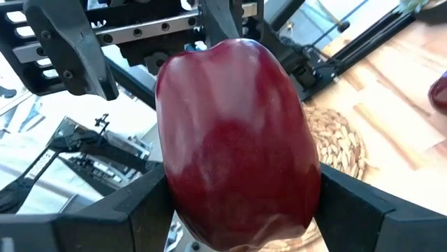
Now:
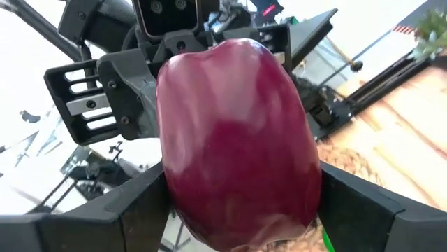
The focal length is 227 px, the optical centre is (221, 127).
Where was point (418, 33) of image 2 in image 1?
out of view
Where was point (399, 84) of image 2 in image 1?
[383, 41]
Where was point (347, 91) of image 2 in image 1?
[332, 51]
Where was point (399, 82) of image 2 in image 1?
[383, 39]
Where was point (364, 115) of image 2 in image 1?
[347, 75]
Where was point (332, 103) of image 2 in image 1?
[316, 64]
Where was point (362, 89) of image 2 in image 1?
[346, 48]
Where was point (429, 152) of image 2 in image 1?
[406, 108]
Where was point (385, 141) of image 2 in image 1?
[365, 99]
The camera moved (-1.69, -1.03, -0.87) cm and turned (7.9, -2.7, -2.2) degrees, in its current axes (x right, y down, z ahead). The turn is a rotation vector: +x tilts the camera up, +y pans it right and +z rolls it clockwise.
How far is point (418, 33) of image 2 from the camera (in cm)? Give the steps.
Match in image 1: out of view, so can't triangulate
Depth by eye ≈ 49.6 cm
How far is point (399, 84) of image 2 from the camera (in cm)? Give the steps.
Match in image 1: (383, 41)
Lens distortion: small
Without the rotation = (383, 41) rotated by (-7.9, 2.7, 2.2) degrees = (395, 79)
Parallax in y = 79 − 84 = -5 px, too small to triangulate
Depth by eye ≈ 57.0 cm
